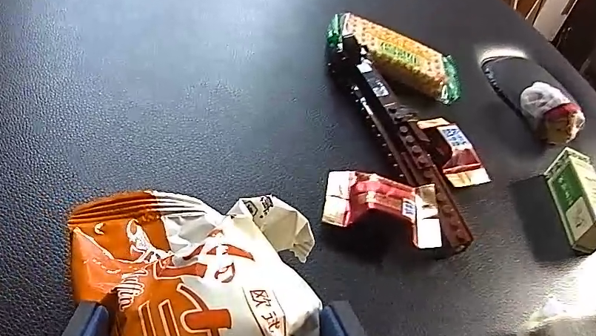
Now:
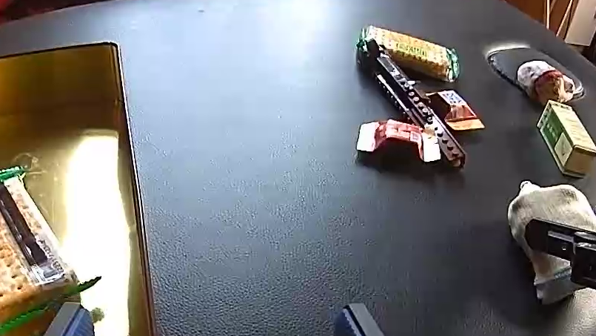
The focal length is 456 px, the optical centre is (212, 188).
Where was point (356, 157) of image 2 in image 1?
[320, 232]
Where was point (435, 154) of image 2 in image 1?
[434, 237]
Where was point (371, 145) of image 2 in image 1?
[344, 217]
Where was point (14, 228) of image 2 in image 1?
out of view
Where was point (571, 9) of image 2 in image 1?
[540, 1]
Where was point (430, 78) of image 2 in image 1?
[419, 95]
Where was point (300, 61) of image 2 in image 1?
[249, 56]
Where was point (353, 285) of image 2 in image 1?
out of view
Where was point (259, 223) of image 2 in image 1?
out of view
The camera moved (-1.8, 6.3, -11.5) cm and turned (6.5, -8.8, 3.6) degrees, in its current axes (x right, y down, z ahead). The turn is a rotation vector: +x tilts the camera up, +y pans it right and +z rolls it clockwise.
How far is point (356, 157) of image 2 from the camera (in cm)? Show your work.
Same point in image 1: (320, 232)
Lens distortion: small
Corrected for the turn = (320, 232) rotated by (-6.5, 8.8, -3.6) degrees = (405, 279)
Parallax in y = 279 - 157 = 122 px
Pixels from centre = 279 - 188 = 91 px
Depth = (focal length · move down - pixels from centre · move ahead) / parallax = (456 · 6.3 - 91 · (-11.5)) / 122 = (2872.8 - (-1046.5)) / 122 = 3919.3 / 122 = 32.1 cm
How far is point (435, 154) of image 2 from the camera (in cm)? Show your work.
Same point in image 1: (434, 237)
Lens distortion: too large to triangulate
Depth by eye ≈ 29.9 cm
